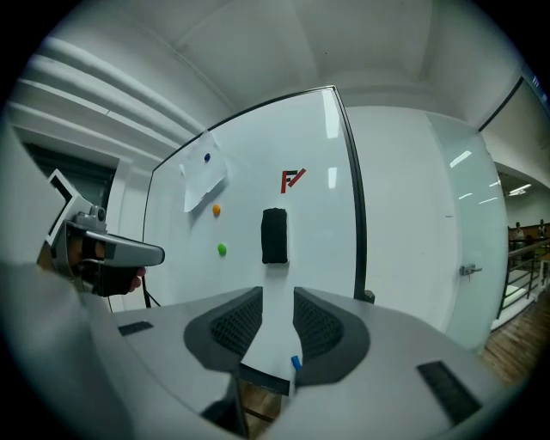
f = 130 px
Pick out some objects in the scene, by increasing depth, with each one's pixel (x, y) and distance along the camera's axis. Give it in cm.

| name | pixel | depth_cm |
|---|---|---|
| black whiteboard eraser | [274, 221] | 26.1 |
| whiteboard | [296, 154] | 29.5 |
| white paper sheet | [203, 167] | 43.2 |

